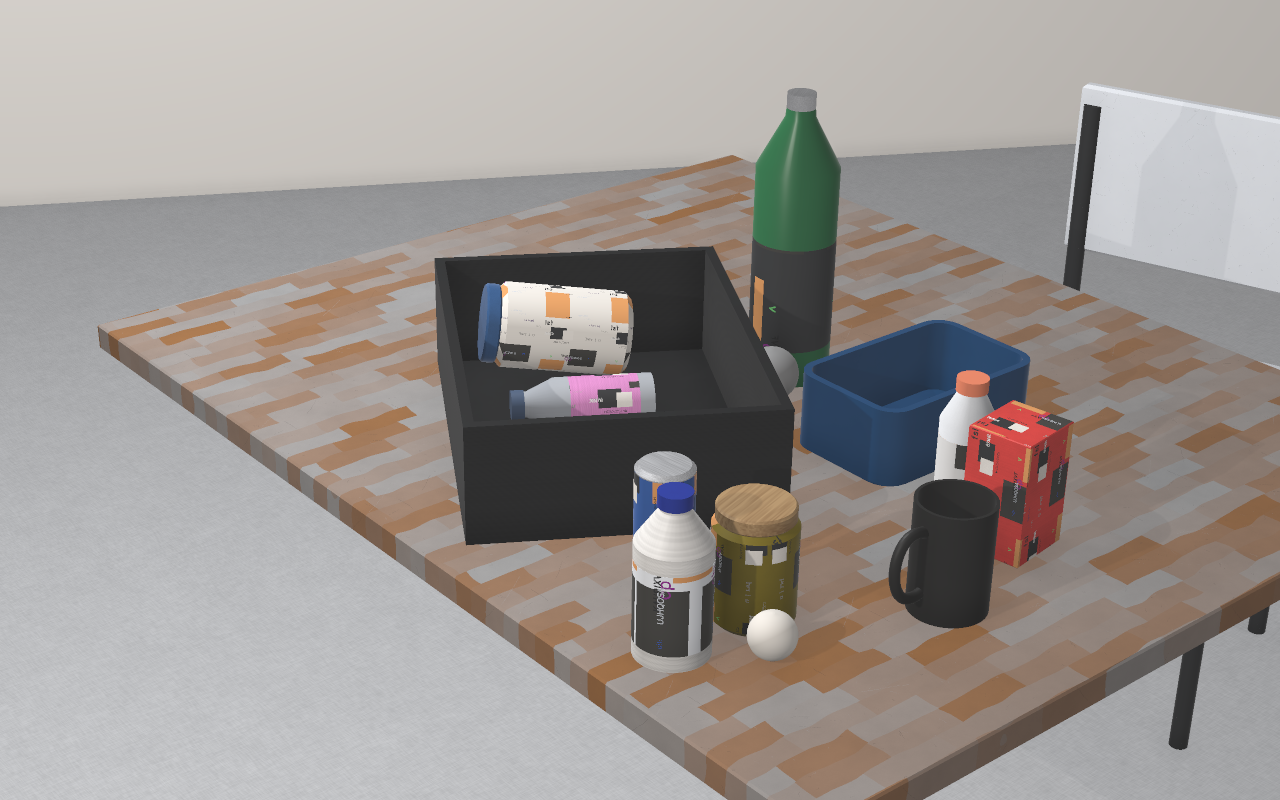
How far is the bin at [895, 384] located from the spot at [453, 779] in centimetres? 112cm
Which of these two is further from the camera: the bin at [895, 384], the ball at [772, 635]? The bin
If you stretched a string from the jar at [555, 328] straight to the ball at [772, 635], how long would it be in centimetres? 48cm
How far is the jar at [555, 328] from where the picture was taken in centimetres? 201cm
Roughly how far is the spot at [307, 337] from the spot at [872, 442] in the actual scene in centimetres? 67cm
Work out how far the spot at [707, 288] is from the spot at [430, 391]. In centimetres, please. 32cm
